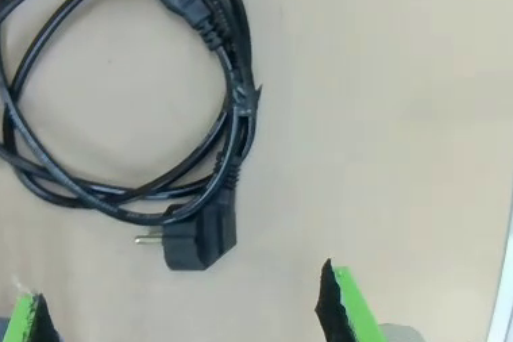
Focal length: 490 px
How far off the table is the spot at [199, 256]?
3.2 centimetres
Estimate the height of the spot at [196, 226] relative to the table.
3.0 centimetres
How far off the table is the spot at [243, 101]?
1.7 centimetres
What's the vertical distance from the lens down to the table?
27.0 centimetres
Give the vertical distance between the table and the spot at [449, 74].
0.0 centimetres
